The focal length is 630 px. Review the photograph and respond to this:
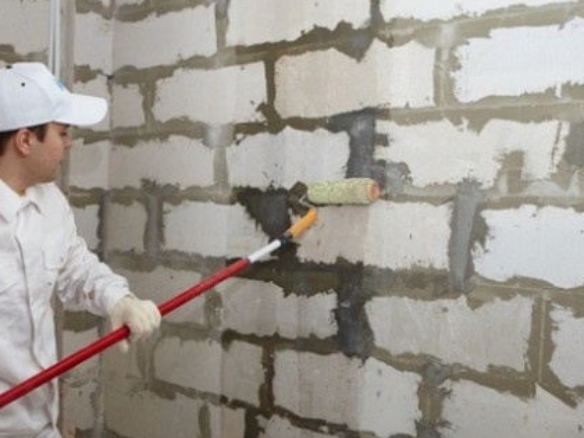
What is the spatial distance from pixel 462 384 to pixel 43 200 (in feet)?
3.98

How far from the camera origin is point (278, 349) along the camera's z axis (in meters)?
1.96

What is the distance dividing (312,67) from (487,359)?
3.14ft

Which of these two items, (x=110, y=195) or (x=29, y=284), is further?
(x=110, y=195)

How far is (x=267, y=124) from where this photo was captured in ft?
6.52

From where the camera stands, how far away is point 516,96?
5.17 feet

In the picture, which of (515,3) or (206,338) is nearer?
(515,3)

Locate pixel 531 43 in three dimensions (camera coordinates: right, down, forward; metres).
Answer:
(0.57, -0.42, 1.55)

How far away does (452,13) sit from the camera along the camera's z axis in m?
1.66

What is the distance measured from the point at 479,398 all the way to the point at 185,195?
3.77 ft

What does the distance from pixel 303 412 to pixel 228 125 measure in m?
0.94

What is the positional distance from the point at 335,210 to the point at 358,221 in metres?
0.08

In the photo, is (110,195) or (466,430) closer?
(466,430)

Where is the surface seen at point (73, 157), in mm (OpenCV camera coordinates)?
(-818, -229, 2301)

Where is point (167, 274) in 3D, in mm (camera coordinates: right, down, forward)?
(-450, 201, 2244)

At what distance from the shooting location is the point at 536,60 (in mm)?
1551

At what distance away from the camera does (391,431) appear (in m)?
1.76

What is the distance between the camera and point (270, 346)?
198 centimetres

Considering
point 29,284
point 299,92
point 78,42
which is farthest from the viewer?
point 78,42

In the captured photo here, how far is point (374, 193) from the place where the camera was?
175 centimetres

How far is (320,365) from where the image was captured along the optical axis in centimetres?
188

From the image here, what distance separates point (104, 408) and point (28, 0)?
155 cm

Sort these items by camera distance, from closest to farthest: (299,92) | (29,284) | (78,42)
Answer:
(29,284), (299,92), (78,42)
